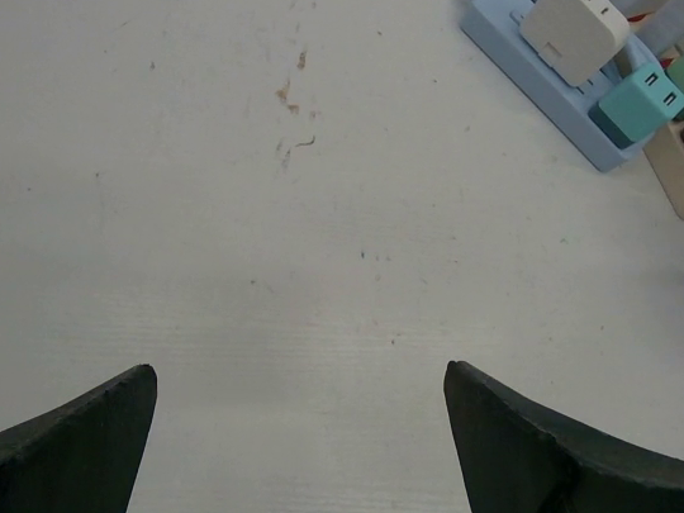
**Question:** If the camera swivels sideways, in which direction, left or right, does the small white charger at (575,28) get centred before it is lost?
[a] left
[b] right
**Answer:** [b]

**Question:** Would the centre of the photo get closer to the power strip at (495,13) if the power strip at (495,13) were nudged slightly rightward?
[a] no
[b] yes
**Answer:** [a]

